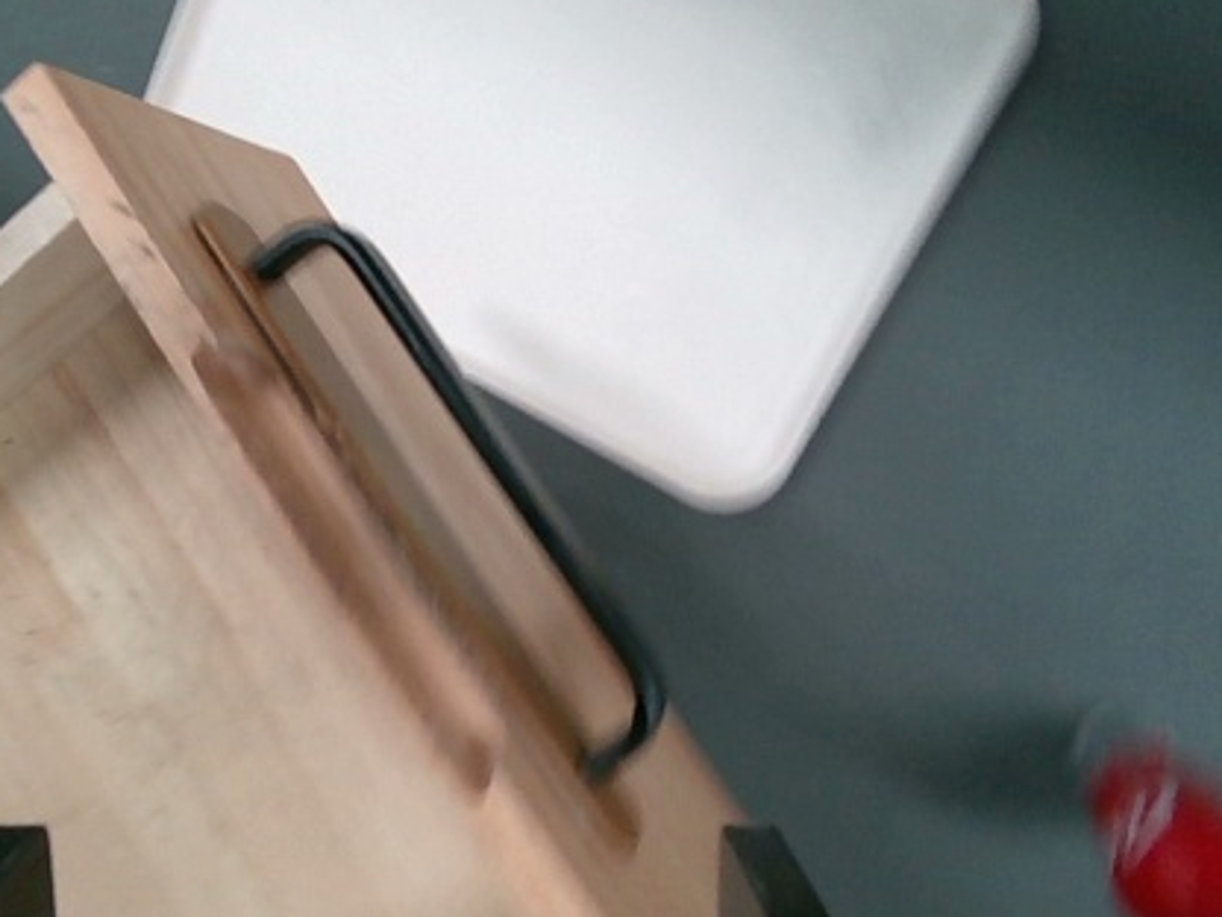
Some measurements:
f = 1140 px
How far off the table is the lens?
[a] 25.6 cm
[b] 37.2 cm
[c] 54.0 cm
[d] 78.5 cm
[c]
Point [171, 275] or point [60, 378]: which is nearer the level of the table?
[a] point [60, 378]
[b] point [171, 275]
[a]
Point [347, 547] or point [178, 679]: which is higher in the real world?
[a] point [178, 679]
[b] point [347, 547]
[b]
